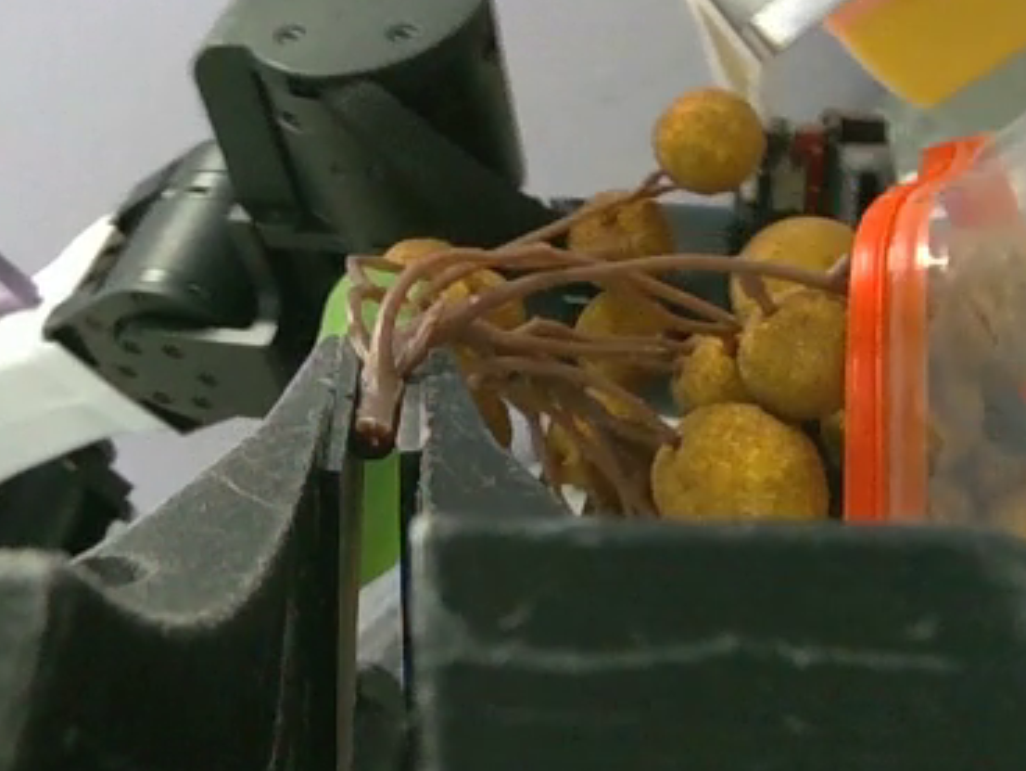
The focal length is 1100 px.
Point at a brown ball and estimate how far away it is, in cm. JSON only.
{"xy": [710, 140], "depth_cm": 23.5}
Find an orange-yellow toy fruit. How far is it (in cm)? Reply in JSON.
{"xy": [629, 229], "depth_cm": 26.4}
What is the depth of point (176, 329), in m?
0.303
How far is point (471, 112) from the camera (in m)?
0.247
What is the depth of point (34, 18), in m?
0.772
